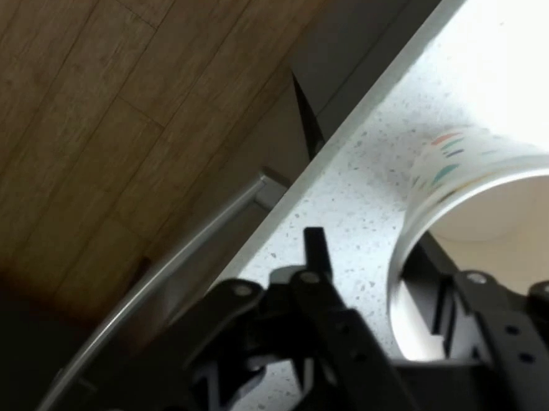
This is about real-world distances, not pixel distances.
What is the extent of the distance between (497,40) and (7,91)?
1188 millimetres

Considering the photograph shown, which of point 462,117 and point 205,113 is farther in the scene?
point 205,113

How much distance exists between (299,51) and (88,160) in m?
0.624

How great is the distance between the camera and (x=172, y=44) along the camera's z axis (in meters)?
1.082

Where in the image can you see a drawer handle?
(160,275)

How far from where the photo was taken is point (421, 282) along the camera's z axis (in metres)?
0.147

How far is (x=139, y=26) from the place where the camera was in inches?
42.00

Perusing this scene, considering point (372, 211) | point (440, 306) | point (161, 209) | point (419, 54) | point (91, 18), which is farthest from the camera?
point (161, 209)

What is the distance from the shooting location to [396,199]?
25.5cm

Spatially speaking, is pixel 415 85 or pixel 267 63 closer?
pixel 415 85

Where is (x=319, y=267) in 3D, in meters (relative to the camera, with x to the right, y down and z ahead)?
(0.013, 0.018, 0.134)

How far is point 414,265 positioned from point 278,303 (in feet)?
0.187

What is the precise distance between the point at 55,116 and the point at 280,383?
1058 mm

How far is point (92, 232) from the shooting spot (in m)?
1.255

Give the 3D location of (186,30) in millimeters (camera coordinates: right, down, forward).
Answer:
(-206, -410, 1072)

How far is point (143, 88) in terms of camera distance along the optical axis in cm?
111.8

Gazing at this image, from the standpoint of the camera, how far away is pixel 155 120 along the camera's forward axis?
1146mm

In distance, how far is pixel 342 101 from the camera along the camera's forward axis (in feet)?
1.250
